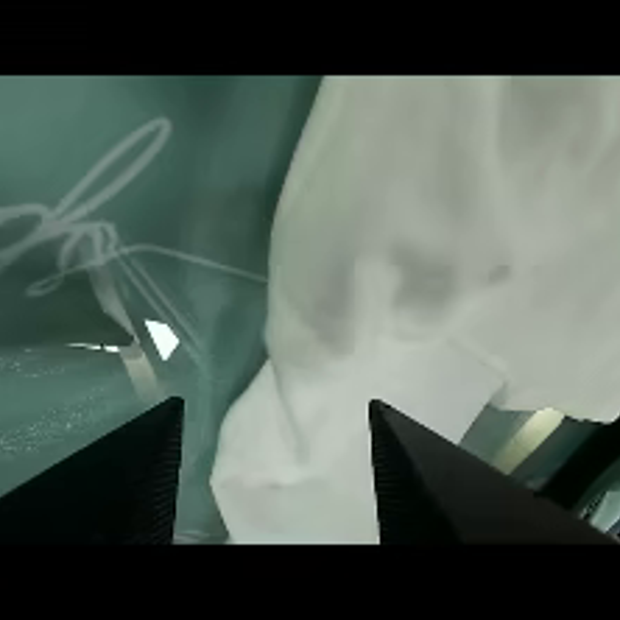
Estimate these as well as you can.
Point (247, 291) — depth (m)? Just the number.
0.183
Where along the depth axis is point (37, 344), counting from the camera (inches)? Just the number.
5.9
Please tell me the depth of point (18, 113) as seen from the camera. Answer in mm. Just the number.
114
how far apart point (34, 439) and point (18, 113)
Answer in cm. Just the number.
8.8
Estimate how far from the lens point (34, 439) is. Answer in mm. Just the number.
168
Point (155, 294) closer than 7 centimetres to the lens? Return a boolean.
false
